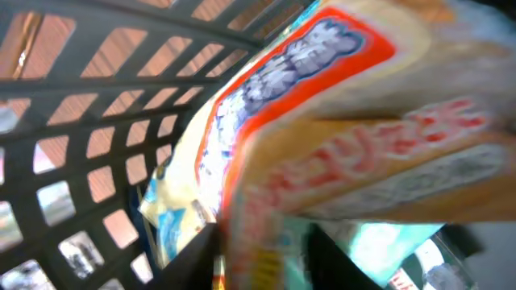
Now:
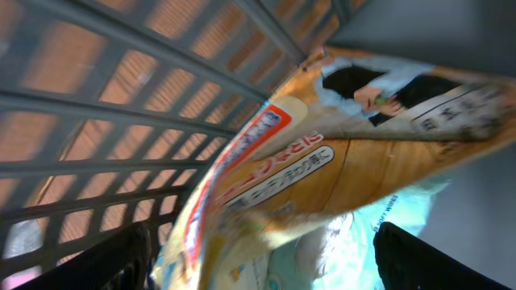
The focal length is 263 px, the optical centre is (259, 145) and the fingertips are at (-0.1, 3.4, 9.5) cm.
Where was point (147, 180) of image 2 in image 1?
[142, 101]
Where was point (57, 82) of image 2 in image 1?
out of view
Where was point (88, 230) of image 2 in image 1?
[69, 158]
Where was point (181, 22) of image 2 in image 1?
out of view
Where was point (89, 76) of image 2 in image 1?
out of view
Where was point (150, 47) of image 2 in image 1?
out of view
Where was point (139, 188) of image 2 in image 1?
[132, 109]
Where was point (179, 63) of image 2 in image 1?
out of view
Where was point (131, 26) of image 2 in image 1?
out of view
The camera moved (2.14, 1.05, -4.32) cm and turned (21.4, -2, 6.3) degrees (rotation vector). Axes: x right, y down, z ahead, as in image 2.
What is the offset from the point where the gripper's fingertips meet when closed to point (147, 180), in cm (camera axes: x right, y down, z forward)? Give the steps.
In image 1: (142, 101)
Lens distortion: small
With the camera's turn undone = (142, 101) rotated by (-21.4, 2, -6.3) degrees = (152, 213)
Disparity in y = 213 - 180 = 33 px
Pixels from centre = 213 - 145 = 68 px
Depth = (focal length * move down - pixels from centre * move ahead) / disparity = (263 * 1.05 - 68 * (-4.32)) / 33 = (276.15 - (-293.76)) / 33 = 569.91 / 33 = 17.3 cm
Right of the camera = (x - centre x) * depth / focal length = (147 - 259) * 17.3 / 263 = -7.4 cm
Down from the camera = (y - centre y) * depth / focal length = (180 - 145) * 17.3 / 263 = 2.3 cm
From the fingertips = (right, down, depth) - fingertips = (-7.4, 2.3, 17.3) - (-0.1, 3.4, 9.5) = (-7.3, -1.1, 7.8) cm
Would the fingertips close on that exact spot? no
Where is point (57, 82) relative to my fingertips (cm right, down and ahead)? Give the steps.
In image 1: out of view, so can't triangulate
Depth by eye ≈ 8.9 cm
Right of the camera = (x - centre x) * depth / focal length = (57 - 259) * 8.9 / 263 = -6.8 cm
Down from the camera = (y - centre y) * depth / focal length = (82 - 145) * 8.9 / 263 = -2.1 cm
From the fingertips = (right, down, depth) - fingertips = (-6.8, -2.1, 8.9) - (-0.1, 3.4, 9.5) = (-6.7, -5.5, -0.6) cm
Would the fingertips close on that exact spot? no
